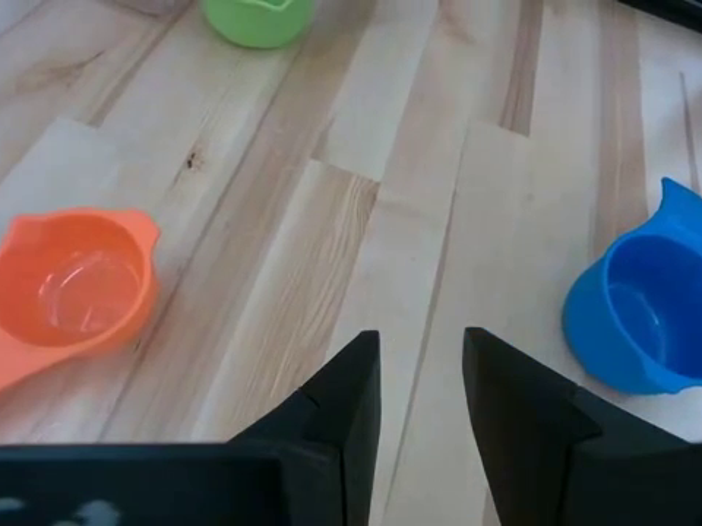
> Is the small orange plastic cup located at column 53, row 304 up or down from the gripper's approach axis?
down
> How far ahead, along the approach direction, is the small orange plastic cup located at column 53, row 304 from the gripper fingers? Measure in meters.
about 0.087 m
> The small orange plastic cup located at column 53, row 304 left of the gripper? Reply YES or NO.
YES
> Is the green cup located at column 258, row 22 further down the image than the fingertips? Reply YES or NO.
NO
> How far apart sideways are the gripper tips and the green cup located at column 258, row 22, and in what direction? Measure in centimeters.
8.3 cm left
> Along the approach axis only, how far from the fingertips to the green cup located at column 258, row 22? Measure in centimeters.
about 22.2 cm
